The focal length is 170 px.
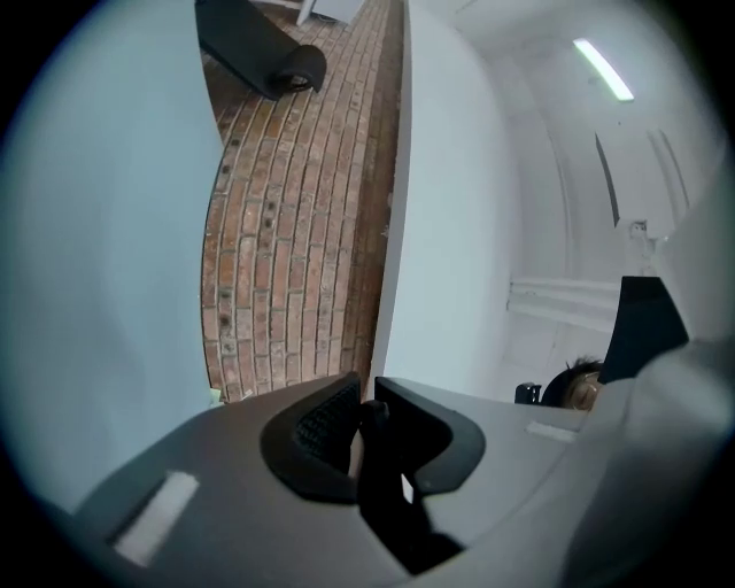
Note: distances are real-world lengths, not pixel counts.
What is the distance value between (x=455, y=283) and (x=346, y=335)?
600 millimetres

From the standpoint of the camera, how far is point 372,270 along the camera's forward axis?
2.456 ft

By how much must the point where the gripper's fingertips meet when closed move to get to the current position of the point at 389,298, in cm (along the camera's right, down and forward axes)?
(8.2, -2.8, 57.7)

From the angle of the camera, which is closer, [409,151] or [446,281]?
[409,151]

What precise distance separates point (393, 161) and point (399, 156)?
0.060 metres

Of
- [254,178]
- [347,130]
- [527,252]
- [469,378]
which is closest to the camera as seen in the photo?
[254,178]

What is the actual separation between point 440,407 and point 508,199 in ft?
5.732

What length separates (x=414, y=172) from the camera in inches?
24.32

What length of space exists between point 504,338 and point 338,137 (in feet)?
6.618

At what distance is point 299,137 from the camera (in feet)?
1.662

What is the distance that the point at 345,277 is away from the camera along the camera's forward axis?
2.266 ft

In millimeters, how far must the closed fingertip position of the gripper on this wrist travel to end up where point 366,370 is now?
780

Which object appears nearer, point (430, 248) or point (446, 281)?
point (430, 248)

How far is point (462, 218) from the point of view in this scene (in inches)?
31.64

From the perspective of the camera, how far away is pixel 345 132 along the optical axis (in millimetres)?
587

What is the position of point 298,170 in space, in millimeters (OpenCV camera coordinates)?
(-252, -443, 535)

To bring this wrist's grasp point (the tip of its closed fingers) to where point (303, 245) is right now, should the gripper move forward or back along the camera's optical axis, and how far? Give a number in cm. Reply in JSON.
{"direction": "forward", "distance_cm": 48.3}

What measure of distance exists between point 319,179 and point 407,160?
0.371 meters

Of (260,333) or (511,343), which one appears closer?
(260,333)

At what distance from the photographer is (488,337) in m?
1.188

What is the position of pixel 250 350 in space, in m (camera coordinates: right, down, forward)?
(-0.423, 0.216, 0.546)

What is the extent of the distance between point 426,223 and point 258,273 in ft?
2.206

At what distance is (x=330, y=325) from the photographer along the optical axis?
68.9 centimetres

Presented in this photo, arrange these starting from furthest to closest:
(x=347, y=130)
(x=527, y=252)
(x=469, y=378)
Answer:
(x=527, y=252) → (x=469, y=378) → (x=347, y=130)

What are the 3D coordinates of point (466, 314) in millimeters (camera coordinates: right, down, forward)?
(588, 134, 941)

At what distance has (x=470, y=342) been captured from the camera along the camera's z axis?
3.368 feet

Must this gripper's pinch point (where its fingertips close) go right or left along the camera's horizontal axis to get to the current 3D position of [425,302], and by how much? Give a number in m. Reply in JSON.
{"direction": "right", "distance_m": 0.247}
